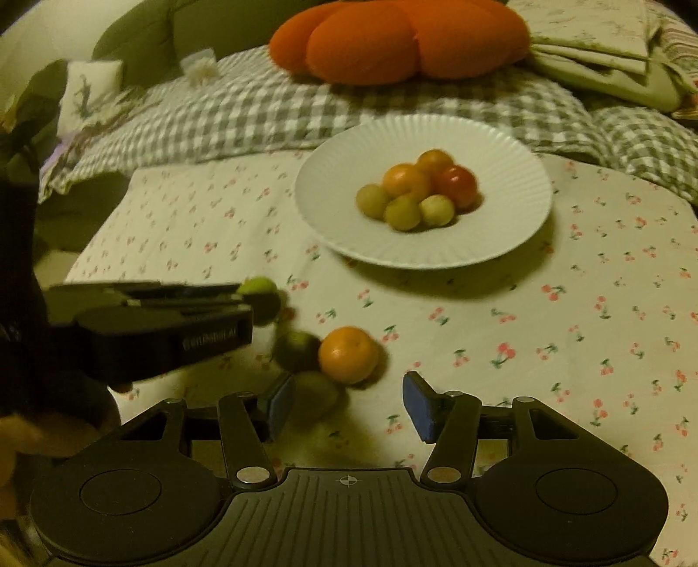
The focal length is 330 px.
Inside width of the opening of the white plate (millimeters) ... 198 mm
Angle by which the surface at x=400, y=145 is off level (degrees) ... 26 degrees
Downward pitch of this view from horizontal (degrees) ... 52 degrees
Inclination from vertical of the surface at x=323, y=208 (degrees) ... 59 degrees
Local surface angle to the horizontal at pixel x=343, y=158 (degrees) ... 27 degrees
